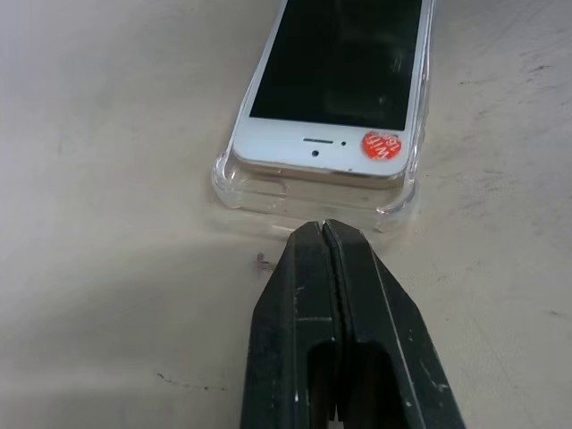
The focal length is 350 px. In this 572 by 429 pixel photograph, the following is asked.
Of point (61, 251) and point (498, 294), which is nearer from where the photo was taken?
point (498, 294)

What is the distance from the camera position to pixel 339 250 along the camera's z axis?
7.9cm

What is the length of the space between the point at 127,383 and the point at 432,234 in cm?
9.0

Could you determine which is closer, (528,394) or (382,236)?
(528,394)

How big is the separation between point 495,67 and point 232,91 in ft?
0.303

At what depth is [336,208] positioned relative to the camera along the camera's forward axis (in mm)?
104

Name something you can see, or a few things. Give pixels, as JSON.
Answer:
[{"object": "clear plastic phone case", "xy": [234, 187]}]

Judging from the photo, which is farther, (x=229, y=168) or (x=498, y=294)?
(x=229, y=168)

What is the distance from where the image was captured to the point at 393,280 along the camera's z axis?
0.237 ft

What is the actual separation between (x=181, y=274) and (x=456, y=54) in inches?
4.68

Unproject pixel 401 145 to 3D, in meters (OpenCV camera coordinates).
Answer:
(0.034, -0.021, 0.105)

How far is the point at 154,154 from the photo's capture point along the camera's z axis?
126mm

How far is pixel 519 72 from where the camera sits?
11.6 cm

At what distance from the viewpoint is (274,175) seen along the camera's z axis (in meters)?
0.112

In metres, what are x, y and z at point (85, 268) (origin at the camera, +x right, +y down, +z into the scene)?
(-0.062, 0.017, 0.108)

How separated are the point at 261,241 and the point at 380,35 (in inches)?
3.30

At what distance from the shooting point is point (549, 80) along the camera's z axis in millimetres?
112

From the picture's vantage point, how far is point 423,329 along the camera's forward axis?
0.061 metres
